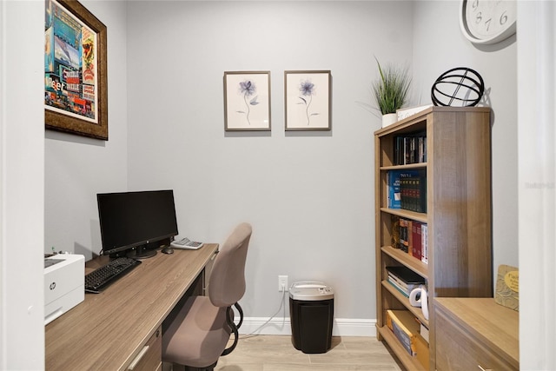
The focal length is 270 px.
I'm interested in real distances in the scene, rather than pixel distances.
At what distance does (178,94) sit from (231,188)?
867mm

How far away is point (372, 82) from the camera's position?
2141 millimetres

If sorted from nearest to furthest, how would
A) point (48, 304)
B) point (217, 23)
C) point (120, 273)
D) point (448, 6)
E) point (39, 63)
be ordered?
point (39, 63) → point (48, 304) → point (120, 273) → point (448, 6) → point (217, 23)

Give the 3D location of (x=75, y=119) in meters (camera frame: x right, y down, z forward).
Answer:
(-1.19, -0.39, 1.58)

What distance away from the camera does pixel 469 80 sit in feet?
4.83

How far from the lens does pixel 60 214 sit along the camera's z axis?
59.6 inches

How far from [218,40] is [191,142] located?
0.84 metres

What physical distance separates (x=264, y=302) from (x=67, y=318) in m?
1.43

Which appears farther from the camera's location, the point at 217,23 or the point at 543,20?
the point at 217,23

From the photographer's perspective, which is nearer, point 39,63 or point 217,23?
point 39,63

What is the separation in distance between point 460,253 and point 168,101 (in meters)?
2.22

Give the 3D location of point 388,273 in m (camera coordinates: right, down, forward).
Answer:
(0.83, 0.65, 2.01)

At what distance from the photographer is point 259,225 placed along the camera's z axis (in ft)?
7.15

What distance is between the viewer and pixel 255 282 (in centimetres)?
218

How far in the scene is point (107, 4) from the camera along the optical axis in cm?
193

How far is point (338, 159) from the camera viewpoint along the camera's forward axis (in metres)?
2.16

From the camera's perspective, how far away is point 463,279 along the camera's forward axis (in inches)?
52.3

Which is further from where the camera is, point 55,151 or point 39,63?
point 55,151

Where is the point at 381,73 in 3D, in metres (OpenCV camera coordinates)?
(0.80, -0.86, 2.08)

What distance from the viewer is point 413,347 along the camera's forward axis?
1.67 metres

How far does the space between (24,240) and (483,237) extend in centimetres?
168

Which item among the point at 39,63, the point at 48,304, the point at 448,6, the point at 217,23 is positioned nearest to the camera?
the point at 39,63

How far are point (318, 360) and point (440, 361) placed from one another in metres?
0.87
